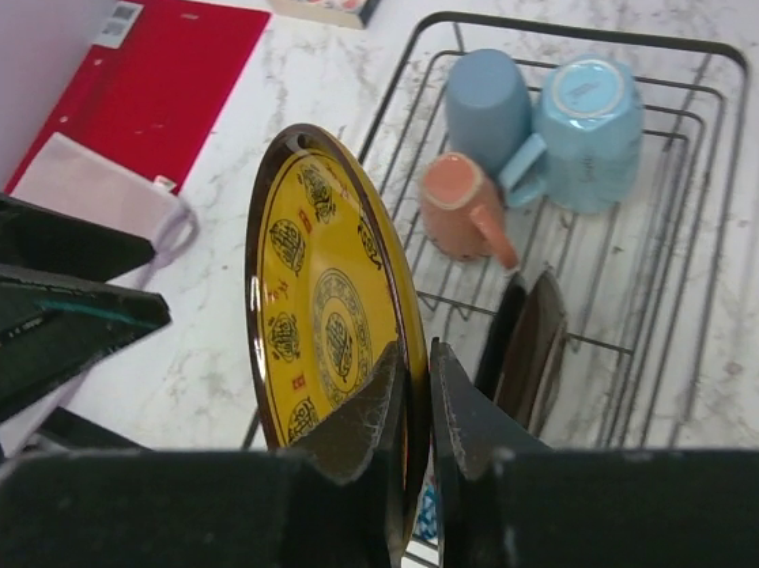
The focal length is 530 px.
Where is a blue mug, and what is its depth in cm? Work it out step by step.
Position in the image: (578, 159)
Endpoints: (555, 201), (622, 66)
Size in pixels = √((622 - 555)² + (201 - 66)²) = 151 px
Actual size ≈ 11.4 cm
Depth = focal length · actual size / size in pixels = 530 · 11.4 / 151 = 40.0 cm
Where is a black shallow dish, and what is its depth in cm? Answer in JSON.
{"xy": [512, 306], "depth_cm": 32.4}
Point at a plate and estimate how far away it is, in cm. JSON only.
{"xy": [329, 295], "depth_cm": 19.4}
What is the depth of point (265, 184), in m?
0.208
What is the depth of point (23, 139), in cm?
65.0
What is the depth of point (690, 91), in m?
0.479
